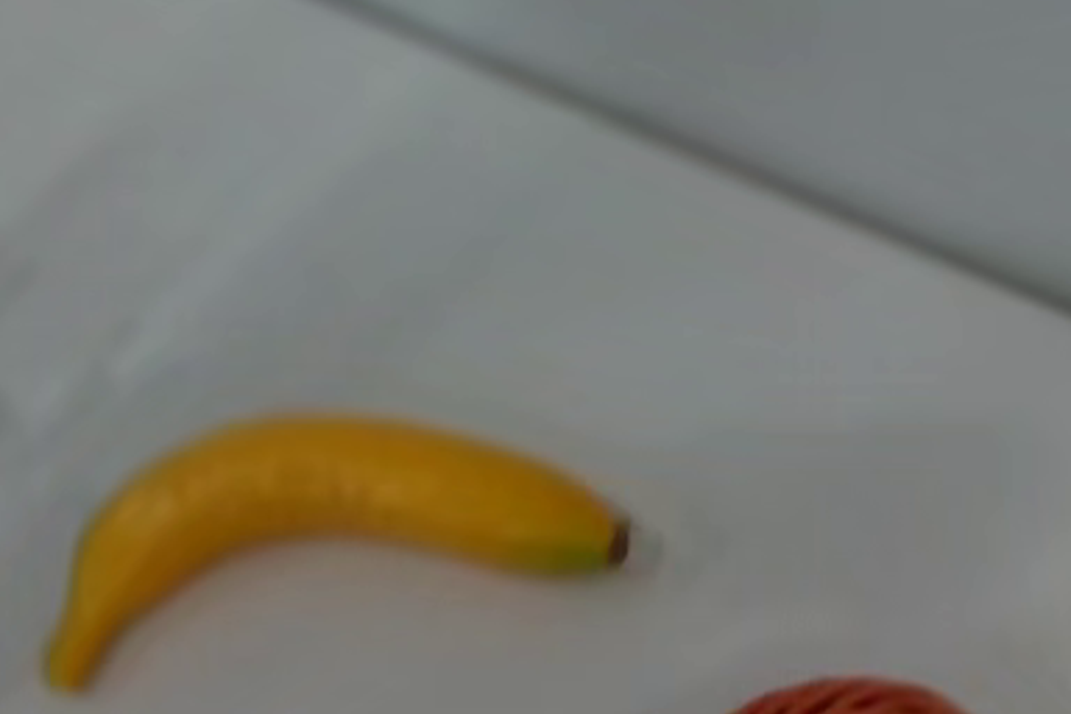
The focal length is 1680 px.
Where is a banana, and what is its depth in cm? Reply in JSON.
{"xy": [327, 509], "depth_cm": 50.6}
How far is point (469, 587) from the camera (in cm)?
50.0
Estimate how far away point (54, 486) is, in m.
0.58
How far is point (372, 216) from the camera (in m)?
0.61
